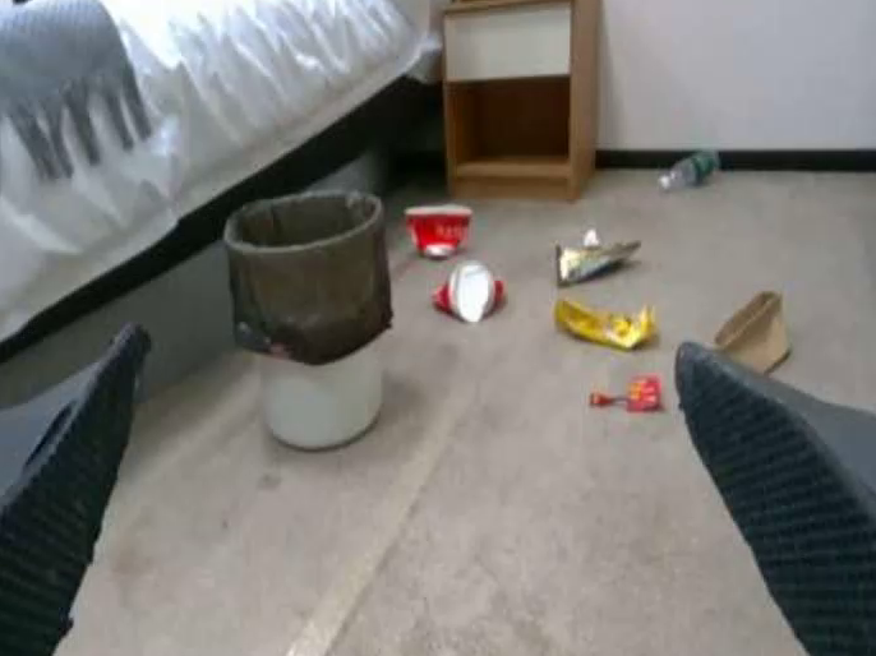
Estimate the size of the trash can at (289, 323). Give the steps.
Physical span ~ 23.7 cm
Endpoints: (235, 329), (391, 313)
Span in pixels = sqrt((391 - 235)**2 + (329 - 313)**2) = 157 px
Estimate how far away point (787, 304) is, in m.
1.158
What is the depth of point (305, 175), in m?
1.443
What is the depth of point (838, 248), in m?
1.320
